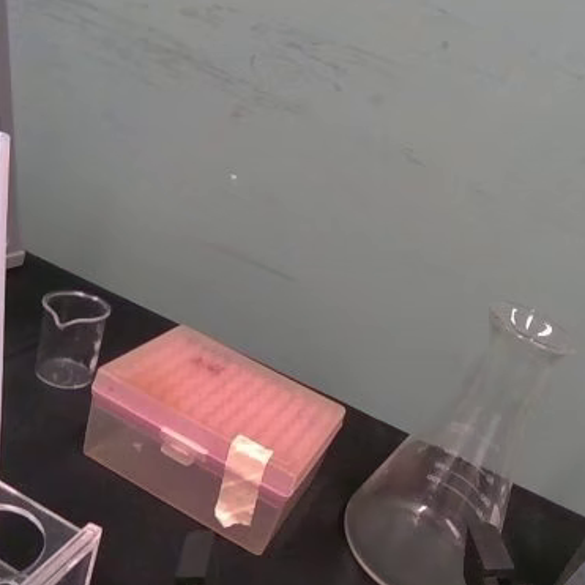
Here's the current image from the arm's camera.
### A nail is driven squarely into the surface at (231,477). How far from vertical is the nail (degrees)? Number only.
88

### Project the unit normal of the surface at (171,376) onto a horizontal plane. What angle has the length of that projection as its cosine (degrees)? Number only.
86

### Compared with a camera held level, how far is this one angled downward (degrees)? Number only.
22

